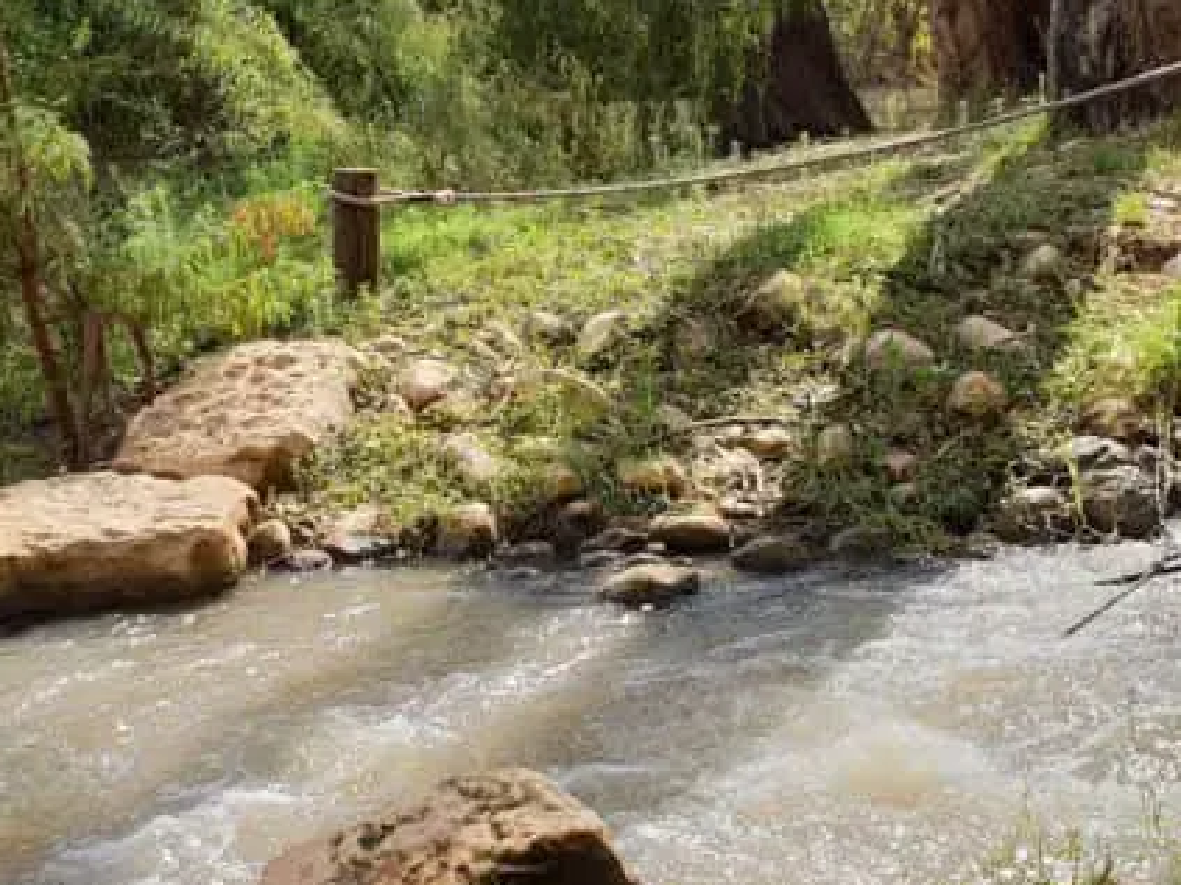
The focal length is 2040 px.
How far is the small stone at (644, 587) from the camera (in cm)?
658.6
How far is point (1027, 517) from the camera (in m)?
6.770
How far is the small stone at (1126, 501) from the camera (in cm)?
673.0
